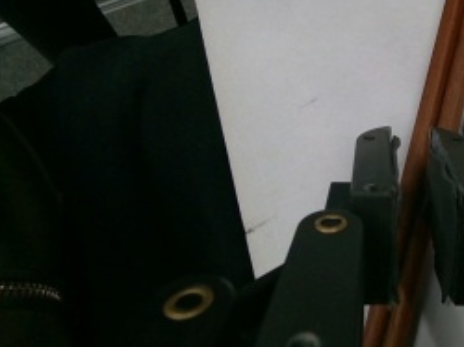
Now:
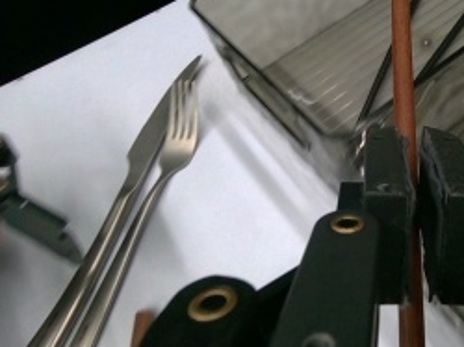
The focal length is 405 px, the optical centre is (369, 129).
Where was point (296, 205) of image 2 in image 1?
out of view
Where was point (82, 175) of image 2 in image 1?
out of view
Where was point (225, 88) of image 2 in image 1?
out of view
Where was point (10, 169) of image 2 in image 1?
out of view
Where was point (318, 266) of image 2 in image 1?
on the gripper
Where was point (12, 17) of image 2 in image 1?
out of view
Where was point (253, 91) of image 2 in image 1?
out of view
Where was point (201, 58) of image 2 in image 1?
out of view
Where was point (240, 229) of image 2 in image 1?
out of view
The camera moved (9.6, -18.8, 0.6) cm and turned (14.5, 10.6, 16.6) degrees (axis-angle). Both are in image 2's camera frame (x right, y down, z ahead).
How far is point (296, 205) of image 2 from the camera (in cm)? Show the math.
Same point in image 1: out of view, so can't triangulate
Estimated depth ≈ 24.0 cm
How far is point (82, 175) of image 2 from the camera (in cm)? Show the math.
Same point in image 1: out of view, so can't triangulate
Estimated depth ≈ 27.3 cm
